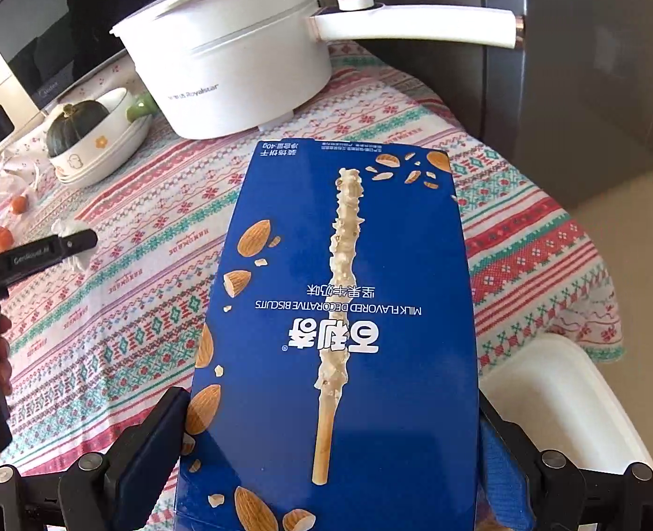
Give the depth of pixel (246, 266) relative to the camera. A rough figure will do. 11 centimeters
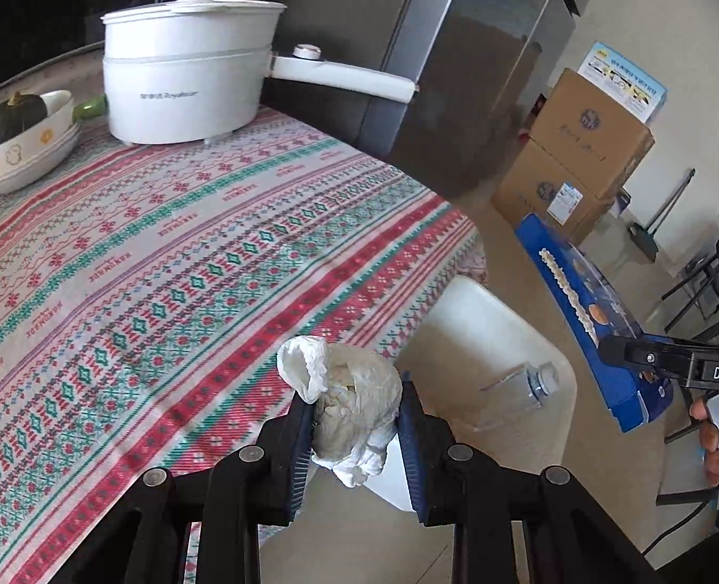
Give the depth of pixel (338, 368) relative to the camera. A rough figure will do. 10 centimeters
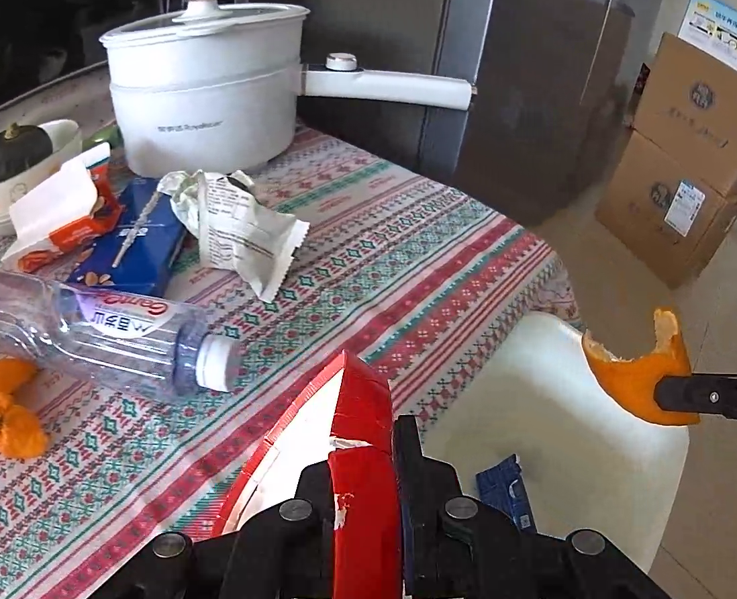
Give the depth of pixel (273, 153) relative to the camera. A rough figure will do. 44 centimeters
